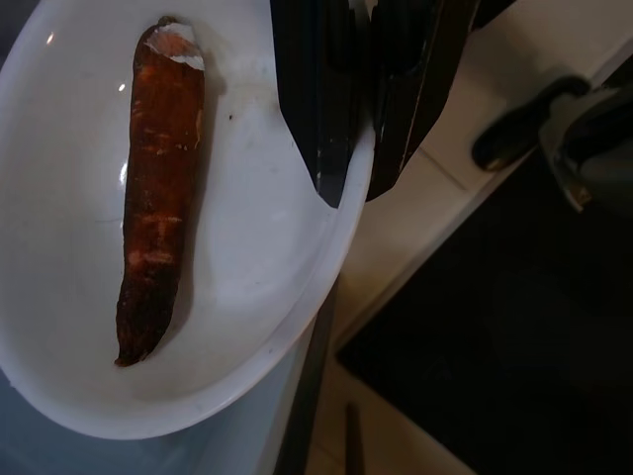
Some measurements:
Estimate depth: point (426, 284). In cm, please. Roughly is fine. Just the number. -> 72
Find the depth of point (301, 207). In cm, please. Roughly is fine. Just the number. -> 12
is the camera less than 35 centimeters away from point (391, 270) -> no
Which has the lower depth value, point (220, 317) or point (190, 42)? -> point (220, 317)
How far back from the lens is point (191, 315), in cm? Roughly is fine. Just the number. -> 14
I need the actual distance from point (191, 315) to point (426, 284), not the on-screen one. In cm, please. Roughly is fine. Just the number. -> 63
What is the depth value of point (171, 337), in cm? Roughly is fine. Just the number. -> 14
